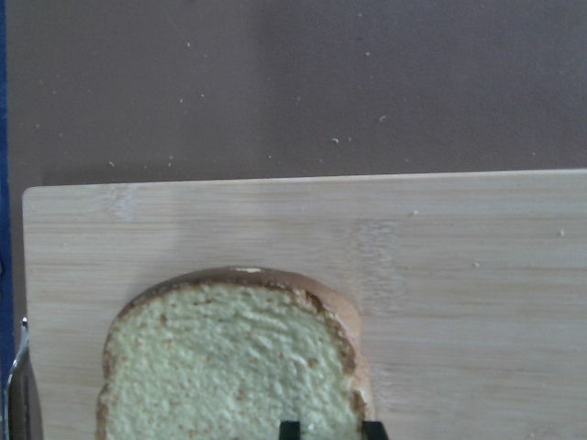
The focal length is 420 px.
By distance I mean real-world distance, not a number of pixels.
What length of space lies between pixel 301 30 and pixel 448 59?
63mm

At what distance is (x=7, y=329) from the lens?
22.0cm

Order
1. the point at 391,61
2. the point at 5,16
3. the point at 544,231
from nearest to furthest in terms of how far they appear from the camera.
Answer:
the point at 544,231
the point at 391,61
the point at 5,16

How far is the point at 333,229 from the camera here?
0.170m

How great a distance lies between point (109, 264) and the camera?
18.9cm

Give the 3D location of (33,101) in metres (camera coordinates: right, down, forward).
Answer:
(-0.131, -0.059, 0.213)

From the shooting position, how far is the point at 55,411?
196mm

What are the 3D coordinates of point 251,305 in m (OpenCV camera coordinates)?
(-0.016, 0.032, 0.156)

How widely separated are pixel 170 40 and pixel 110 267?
10.7cm

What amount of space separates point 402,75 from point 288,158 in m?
0.059

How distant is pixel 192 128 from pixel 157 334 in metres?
0.092

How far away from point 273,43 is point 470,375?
0.159 m

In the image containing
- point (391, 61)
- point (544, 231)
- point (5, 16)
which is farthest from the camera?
point (5, 16)

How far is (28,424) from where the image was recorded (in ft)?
0.677

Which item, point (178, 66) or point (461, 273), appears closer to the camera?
point (461, 273)

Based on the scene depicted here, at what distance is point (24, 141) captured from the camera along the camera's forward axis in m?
0.215

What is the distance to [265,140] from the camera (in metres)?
0.190

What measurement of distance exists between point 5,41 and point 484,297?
256 mm

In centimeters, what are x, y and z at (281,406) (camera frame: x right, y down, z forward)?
(-0.5, 6.9, 15.5)

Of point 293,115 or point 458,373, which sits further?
point 293,115

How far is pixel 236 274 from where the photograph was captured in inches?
6.31

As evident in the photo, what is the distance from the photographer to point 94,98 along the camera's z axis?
0.206 metres

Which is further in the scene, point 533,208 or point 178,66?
point 178,66
